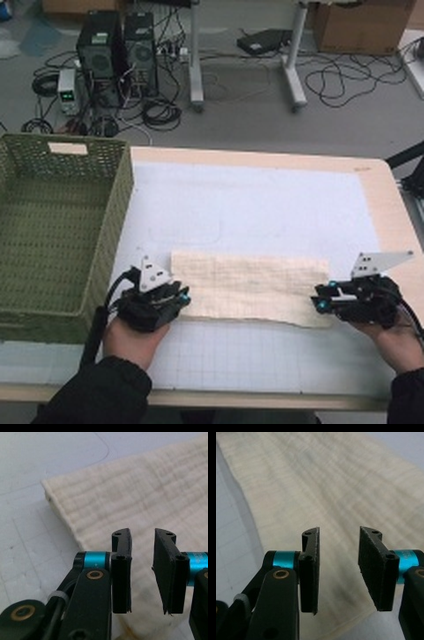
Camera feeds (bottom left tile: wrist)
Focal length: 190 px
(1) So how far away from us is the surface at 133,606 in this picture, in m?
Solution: 0.113m.
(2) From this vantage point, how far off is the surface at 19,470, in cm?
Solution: 19.4cm.
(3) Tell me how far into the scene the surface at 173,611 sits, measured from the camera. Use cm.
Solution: 7.6cm.
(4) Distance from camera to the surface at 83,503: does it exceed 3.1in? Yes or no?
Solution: Yes.
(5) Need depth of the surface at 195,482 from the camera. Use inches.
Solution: 6.7in.
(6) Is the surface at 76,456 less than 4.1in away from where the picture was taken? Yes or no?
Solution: No.
